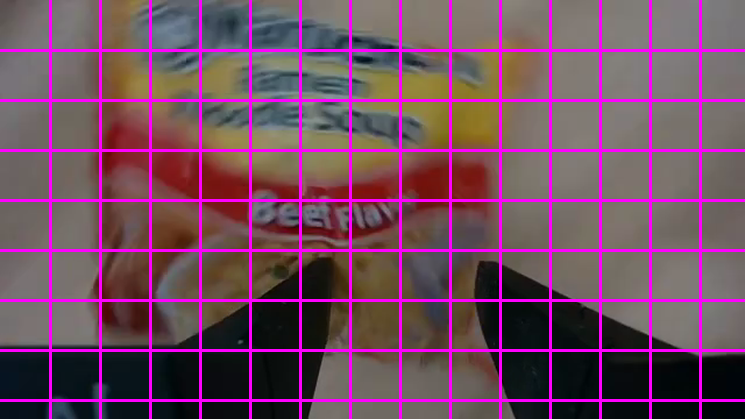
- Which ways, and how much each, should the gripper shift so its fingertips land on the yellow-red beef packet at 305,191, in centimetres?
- 3.3 cm left, 2.0 cm up, 2.1 cm forward
